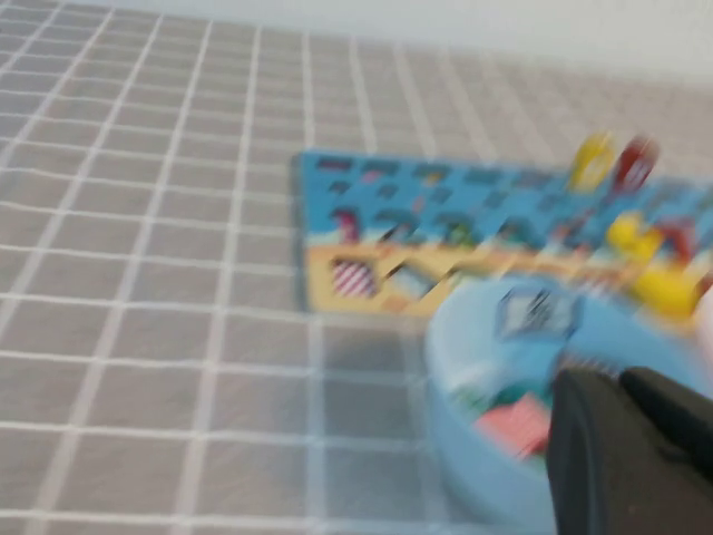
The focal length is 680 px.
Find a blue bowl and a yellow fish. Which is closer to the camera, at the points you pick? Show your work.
Blue bowl: at (467, 479), depth ≈ 26.0 cm
Yellow fish: at (593, 162), depth ≈ 50.0 cm
Comparison: 26.0 < 50.0
Answer: blue bowl
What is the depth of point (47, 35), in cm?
60.7
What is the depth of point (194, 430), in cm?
27.7
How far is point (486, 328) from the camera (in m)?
0.323
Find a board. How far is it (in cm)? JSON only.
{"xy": [334, 190], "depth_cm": 44.7}
